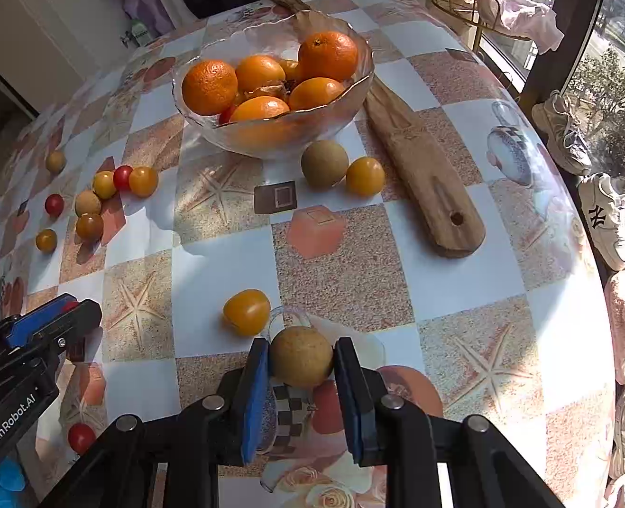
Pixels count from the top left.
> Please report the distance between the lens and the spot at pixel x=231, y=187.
roughly 175 millimetres
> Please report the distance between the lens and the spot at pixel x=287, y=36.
roughly 180 millimetres
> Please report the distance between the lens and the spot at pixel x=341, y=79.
roughly 160 millimetres
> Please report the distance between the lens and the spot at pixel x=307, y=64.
roughly 155 millimetres
